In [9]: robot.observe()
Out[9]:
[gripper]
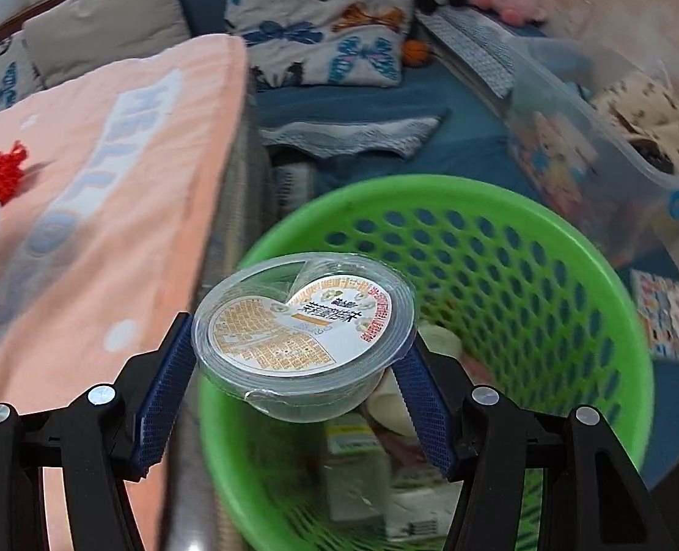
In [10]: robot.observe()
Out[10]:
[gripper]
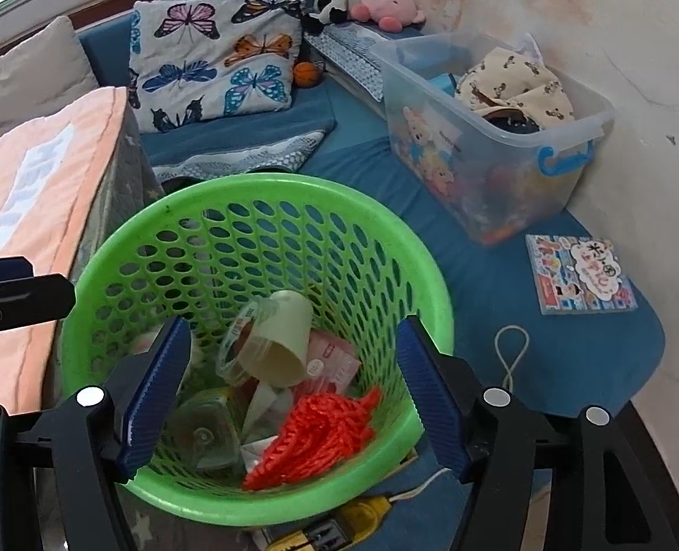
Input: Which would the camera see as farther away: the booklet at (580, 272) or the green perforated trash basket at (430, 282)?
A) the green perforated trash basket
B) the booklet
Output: B)
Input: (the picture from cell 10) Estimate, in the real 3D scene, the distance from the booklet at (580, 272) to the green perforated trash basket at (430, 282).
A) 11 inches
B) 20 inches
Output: B)
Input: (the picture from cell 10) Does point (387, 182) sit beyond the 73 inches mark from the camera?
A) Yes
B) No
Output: B)
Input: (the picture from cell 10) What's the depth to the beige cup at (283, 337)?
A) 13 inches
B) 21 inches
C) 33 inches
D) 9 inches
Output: A)
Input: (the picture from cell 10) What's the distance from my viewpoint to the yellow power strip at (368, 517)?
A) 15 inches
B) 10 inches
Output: A)
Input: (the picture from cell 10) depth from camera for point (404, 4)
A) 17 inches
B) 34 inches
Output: B)
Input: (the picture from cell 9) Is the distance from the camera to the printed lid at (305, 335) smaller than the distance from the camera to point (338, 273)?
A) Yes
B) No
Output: A)
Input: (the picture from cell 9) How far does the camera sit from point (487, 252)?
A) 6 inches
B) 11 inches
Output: B)
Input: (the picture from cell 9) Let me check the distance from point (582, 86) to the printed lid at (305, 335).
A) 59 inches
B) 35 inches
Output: B)
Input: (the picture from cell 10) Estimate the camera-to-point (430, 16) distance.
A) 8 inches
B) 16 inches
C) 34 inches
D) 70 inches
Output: C)
